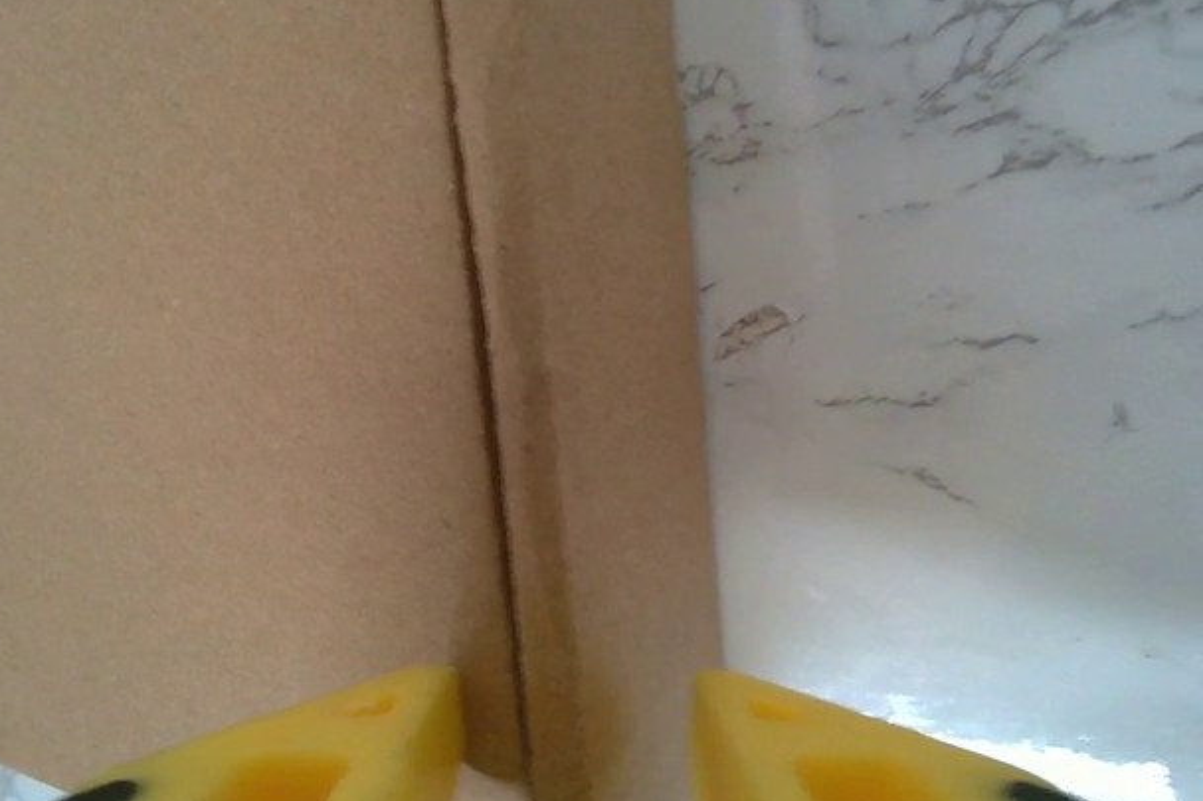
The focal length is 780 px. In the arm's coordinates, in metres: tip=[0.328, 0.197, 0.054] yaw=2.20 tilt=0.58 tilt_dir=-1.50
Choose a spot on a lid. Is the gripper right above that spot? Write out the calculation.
Lid: at (194, 321)
Spot straight below the gripper: (574, 706)
Offset right in the image ≈ -0.057 m
Offset up in the image ≈ 0.045 m
Image right, in the arm's axes = (cos(yaw), sin(yaw)) = (cos(2.20), sin(2.20)) = (-0.589, 0.808)
Image up, in the arm's axes = (-sin(yaw), cos(yaw)) = (-0.808, -0.589)
Move = offset right × image right + offset up × image up = -0.057 × (-0.589, 0.808) + 0.045 × (-0.808, -0.589) = (-0.003, -0.073) m
Goal = tip + move = (0.328, 0.197) + (-0.003, -0.073) = (0.325, 0.124) m
Length of the move = √((-0.003)² + (-0.073)²) = 0.073 m
Lined up (within 0.02 m)? 0.073 ≥ 0.02, so no
